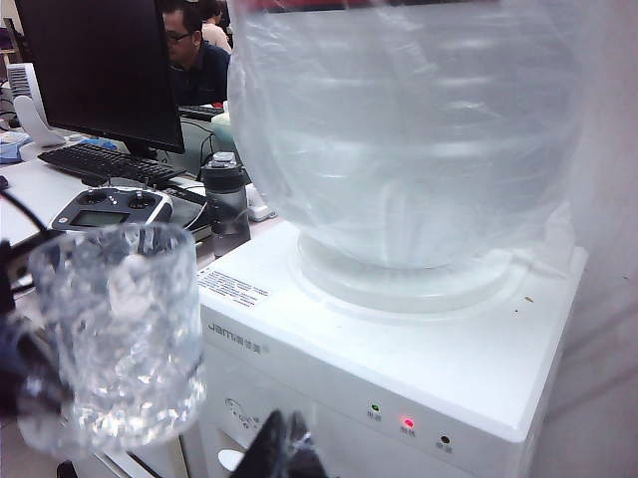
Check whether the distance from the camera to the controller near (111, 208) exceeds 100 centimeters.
no
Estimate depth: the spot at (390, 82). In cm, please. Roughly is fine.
25 centimeters
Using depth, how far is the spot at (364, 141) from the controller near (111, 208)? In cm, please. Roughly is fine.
64 centimeters
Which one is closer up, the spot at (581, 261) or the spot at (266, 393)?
the spot at (266, 393)
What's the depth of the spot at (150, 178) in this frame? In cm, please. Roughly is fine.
103 centimeters
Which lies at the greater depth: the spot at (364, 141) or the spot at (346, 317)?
the spot at (346, 317)
